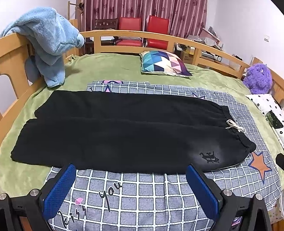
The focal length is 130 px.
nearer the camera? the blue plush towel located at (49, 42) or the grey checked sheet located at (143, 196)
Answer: the grey checked sheet
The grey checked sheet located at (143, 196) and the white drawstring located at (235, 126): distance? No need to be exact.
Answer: 0.51m
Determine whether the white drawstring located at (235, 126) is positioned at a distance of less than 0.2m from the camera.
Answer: no
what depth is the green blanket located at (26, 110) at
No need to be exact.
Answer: 0.45m
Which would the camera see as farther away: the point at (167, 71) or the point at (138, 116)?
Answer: the point at (167, 71)
